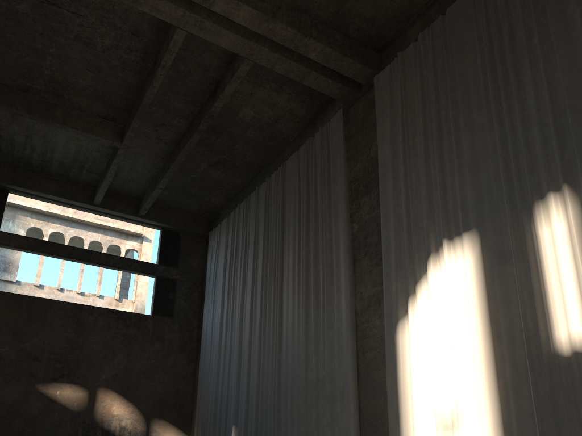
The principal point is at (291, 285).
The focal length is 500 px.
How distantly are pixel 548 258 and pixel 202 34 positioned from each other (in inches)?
290

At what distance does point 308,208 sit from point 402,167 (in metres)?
3.21

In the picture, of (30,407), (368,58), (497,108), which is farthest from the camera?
(30,407)

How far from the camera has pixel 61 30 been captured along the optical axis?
1012 cm

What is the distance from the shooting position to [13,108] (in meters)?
11.6

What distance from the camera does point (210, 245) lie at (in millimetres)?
17008

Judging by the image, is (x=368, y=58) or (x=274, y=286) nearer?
(x=368, y=58)

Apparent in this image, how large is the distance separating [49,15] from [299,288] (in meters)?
7.44

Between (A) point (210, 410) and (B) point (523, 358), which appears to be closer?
(B) point (523, 358)

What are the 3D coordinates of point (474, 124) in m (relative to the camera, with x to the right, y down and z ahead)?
(2.81, -2.46, 7.64)

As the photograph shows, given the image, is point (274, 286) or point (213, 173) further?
point (213, 173)

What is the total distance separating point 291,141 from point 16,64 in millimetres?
6624

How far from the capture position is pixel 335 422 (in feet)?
30.4

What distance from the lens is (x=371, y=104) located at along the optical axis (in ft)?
34.4

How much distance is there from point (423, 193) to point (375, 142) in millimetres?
2350

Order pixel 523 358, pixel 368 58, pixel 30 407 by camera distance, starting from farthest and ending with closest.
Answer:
pixel 30 407 > pixel 368 58 > pixel 523 358

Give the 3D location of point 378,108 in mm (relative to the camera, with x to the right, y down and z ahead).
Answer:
(1738, -3537, 9951)

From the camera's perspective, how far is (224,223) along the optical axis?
1629 centimetres

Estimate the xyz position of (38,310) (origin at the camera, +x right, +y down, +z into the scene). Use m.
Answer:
(-7.29, 0.72, 14.45)

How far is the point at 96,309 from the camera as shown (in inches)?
602

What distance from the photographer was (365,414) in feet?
28.8

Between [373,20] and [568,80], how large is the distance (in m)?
4.68

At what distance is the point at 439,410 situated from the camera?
7.11 meters
